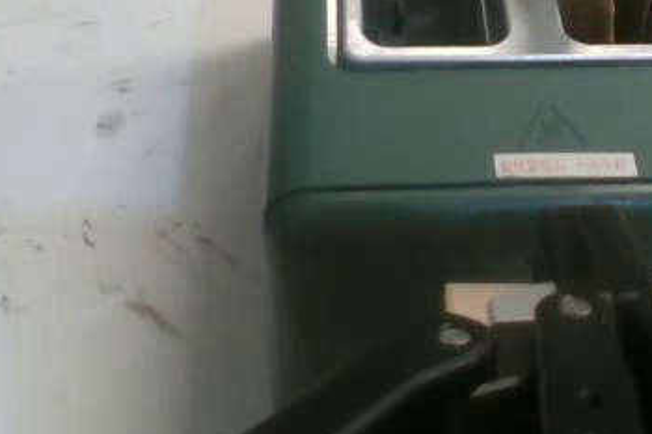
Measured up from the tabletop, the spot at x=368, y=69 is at 0.157 m.
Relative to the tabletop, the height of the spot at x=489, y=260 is 0.141 m.
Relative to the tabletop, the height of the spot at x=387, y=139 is 0.157 m.
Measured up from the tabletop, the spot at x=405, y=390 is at 0.226 m.
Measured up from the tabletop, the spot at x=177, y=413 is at 0.000 m.
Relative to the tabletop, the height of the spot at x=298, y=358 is 0.101 m.
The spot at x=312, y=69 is 0.157 m above the tabletop.
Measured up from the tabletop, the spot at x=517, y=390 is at 0.216 m.
